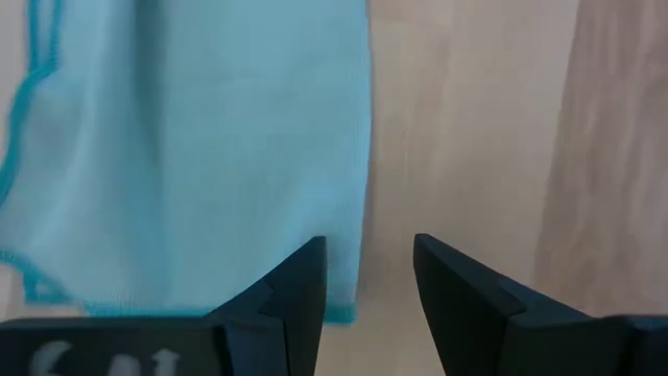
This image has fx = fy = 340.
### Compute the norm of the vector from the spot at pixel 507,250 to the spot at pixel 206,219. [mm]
It comes to 121 millimeters.

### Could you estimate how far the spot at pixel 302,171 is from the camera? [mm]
The depth is 137 millimeters.

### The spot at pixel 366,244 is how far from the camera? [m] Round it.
0.14 meters or so.

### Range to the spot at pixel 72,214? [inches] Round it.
6 inches, roughly.

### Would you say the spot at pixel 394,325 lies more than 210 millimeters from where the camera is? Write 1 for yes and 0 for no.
0

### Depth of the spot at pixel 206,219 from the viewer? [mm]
Maybe 141 millimeters.

